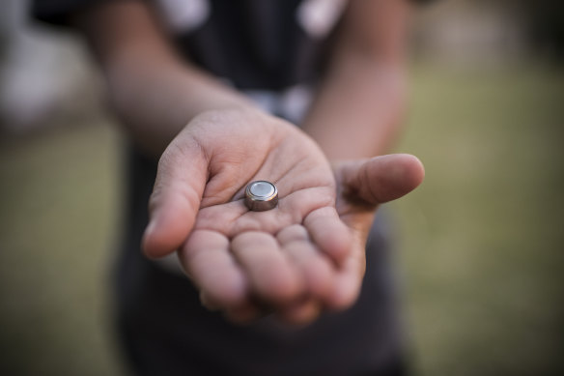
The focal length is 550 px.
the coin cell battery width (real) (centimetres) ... 1.2
